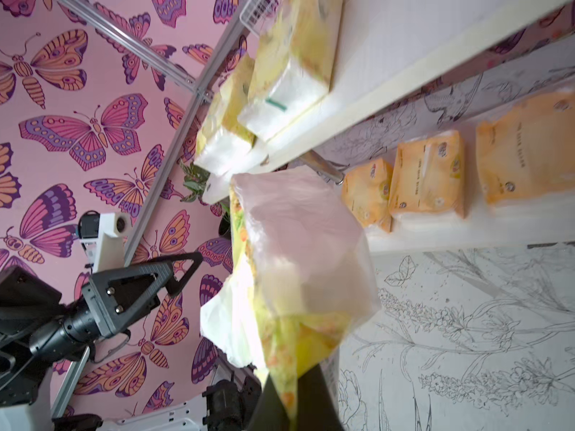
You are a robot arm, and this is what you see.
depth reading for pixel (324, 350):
83 mm
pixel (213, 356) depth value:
863 mm
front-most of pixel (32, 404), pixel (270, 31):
Pixel (270, 31)
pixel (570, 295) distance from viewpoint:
279 mm
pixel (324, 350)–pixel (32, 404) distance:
444 mm
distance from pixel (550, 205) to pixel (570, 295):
104 mm
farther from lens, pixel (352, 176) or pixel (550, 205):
Pixel (352, 176)
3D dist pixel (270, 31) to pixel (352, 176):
294 mm
